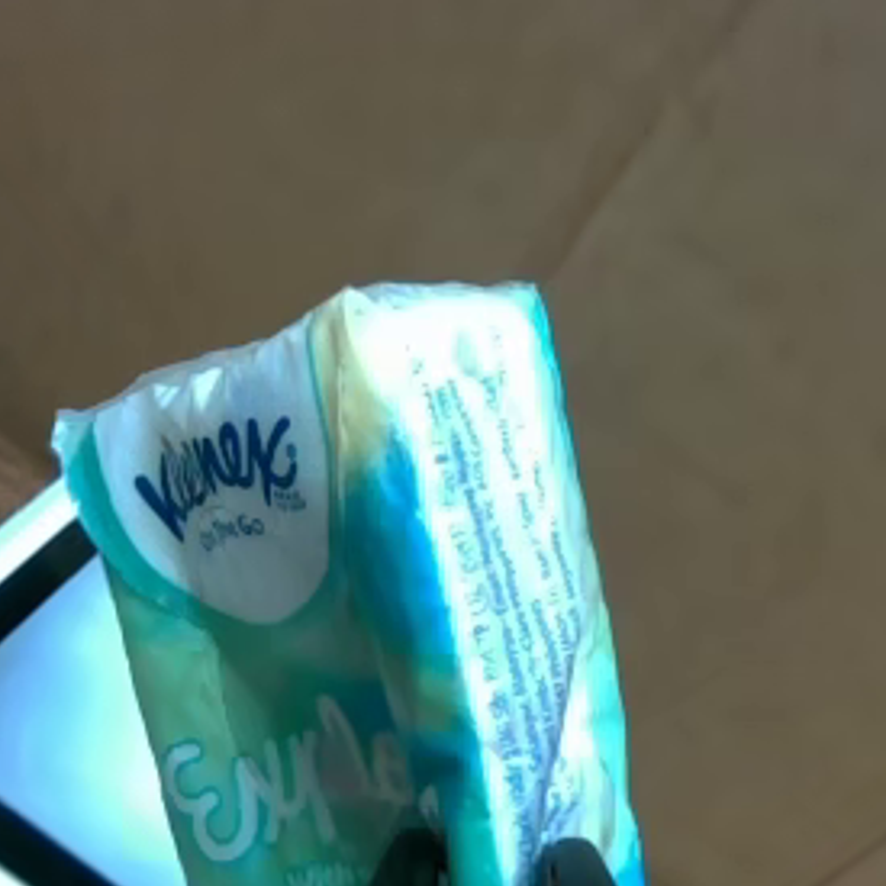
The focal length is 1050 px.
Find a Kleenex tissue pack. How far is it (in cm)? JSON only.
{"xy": [323, 478], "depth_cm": 8.3}
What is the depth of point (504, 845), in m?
0.084
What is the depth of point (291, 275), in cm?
23.2
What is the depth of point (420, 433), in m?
0.081
